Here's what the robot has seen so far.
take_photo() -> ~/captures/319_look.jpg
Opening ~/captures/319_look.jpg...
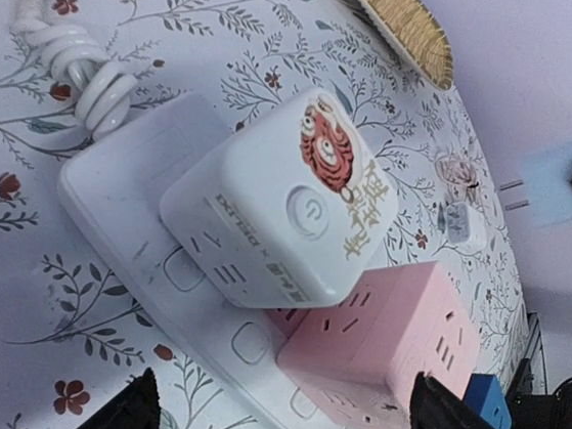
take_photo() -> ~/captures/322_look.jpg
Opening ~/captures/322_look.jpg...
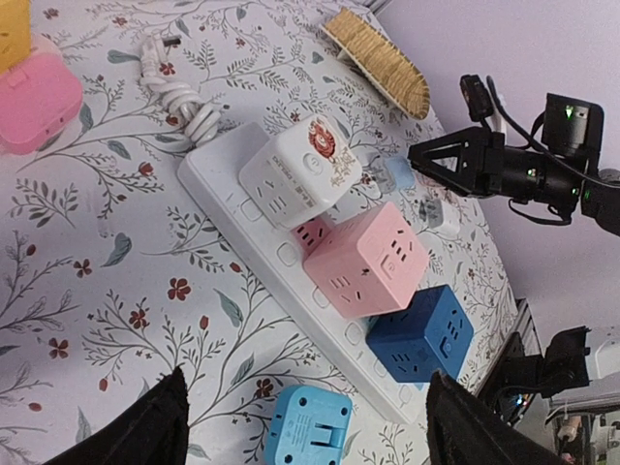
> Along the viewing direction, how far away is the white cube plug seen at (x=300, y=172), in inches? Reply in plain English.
The estimated depth of the white cube plug seen at (x=300, y=172) from the camera is 7.7 inches.
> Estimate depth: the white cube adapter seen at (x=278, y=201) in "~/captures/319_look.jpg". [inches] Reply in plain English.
The estimated depth of the white cube adapter seen at (x=278, y=201) in "~/captures/319_look.jpg" from the camera is 3.5 inches.
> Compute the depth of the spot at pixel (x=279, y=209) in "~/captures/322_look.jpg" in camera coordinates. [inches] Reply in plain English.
The spot at pixel (x=279, y=209) in "~/captures/322_look.jpg" sits 8.8 inches from the camera.
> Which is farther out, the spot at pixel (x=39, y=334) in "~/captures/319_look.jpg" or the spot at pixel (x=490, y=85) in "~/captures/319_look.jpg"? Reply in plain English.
Comparing the spot at pixel (x=490, y=85) in "~/captures/319_look.jpg" and the spot at pixel (x=39, y=334) in "~/captures/319_look.jpg", the more distant object is the spot at pixel (x=490, y=85) in "~/captures/319_look.jpg".
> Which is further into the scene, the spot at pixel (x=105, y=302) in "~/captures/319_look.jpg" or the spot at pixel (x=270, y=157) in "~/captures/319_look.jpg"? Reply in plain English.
Depth comparison of the spot at pixel (x=105, y=302) in "~/captures/319_look.jpg" and the spot at pixel (x=270, y=157) in "~/captures/319_look.jpg": the farther is the spot at pixel (x=105, y=302) in "~/captures/319_look.jpg".
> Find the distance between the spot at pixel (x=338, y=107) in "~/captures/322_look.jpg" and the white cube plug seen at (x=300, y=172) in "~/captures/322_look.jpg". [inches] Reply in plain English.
The estimated distance from the white cube plug seen at (x=300, y=172) in "~/captures/322_look.jpg" to the spot at pixel (x=338, y=107) in "~/captures/322_look.jpg" is 9.2 inches.
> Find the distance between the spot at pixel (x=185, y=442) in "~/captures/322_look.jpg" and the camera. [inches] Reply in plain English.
The distance from the camera to the spot at pixel (x=185, y=442) in "~/captures/322_look.jpg" is 3.3 inches.
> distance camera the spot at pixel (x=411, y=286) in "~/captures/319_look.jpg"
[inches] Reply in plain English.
Measured from the camera, the spot at pixel (x=411, y=286) in "~/captures/319_look.jpg" is 4.9 inches away.
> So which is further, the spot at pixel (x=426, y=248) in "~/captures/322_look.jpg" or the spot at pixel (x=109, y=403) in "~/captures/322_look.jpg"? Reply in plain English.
Of the spot at pixel (x=426, y=248) in "~/captures/322_look.jpg" and the spot at pixel (x=109, y=403) in "~/captures/322_look.jpg", the more remote from the camera is the spot at pixel (x=426, y=248) in "~/captures/322_look.jpg".
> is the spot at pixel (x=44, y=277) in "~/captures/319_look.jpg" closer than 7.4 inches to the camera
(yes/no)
yes
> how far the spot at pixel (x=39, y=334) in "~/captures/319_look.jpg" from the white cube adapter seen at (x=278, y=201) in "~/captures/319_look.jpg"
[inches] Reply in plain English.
Measured in 3D, the distance from the spot at pixel (x=39, y=334) in "~/captures/319_look.jpg" to the white cube adapter seen at (x=278, y=201) in "~/captures/319_look.jpg" is 4.5 inches.
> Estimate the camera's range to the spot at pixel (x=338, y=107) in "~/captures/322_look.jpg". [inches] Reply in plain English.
The spot at pixel (x=338, y=107) in "~/captures/322_look.jpg" sits 15.5 inches from the camera.
